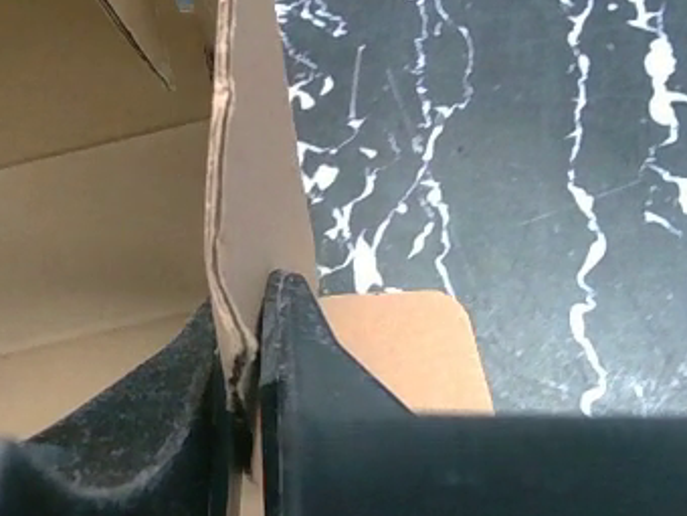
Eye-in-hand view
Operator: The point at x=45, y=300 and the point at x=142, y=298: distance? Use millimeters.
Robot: 22 mm or so.
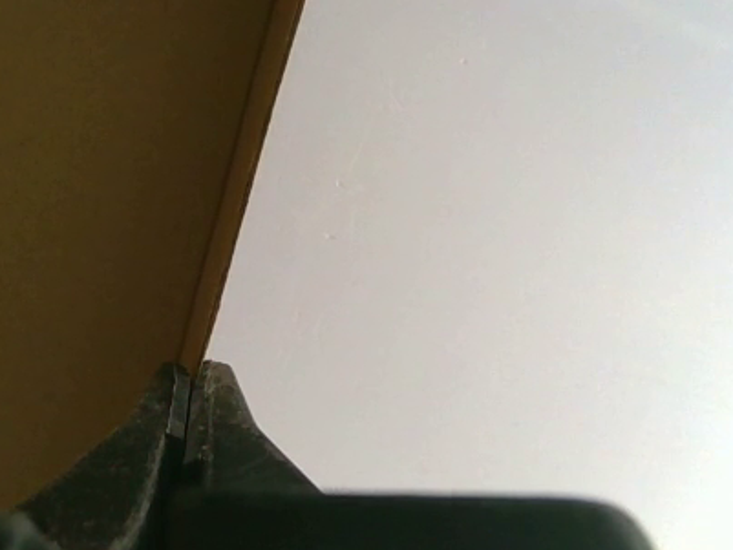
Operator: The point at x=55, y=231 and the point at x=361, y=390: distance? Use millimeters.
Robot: 470 mm or so.
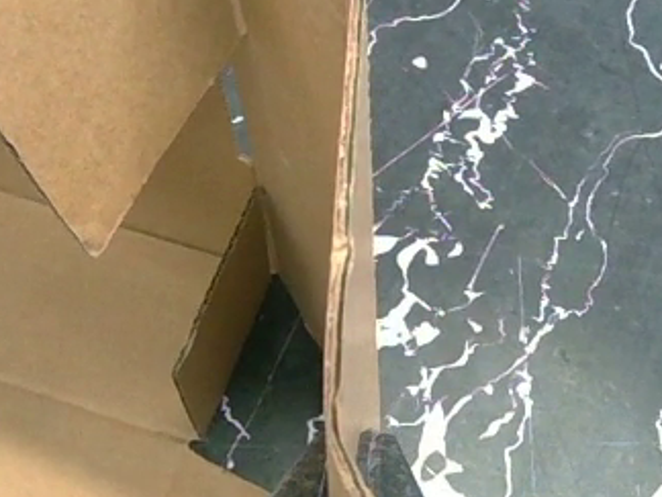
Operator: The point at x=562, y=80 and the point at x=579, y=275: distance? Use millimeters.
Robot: 76 mm or so.
